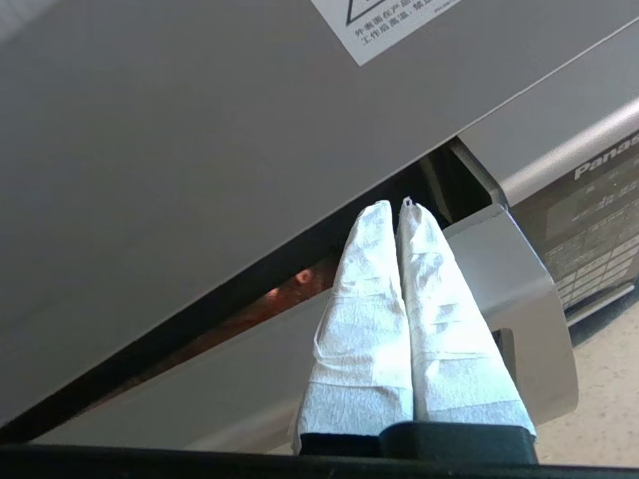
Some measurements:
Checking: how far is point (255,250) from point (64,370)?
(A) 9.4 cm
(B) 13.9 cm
A
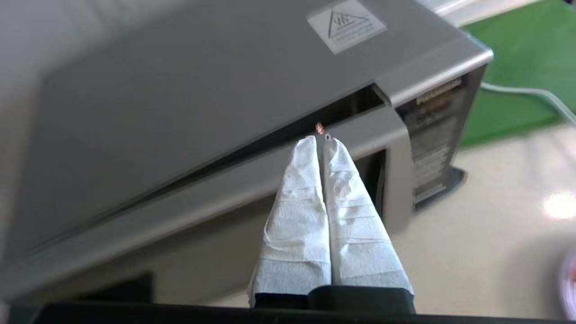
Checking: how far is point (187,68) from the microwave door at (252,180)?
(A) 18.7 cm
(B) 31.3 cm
A
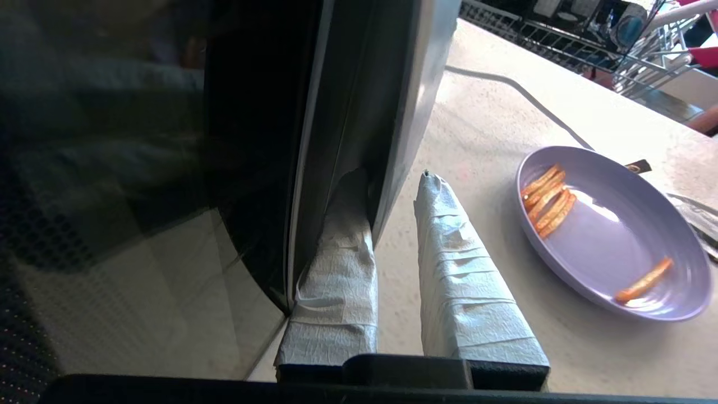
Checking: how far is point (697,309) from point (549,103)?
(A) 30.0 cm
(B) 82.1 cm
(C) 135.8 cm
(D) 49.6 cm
A
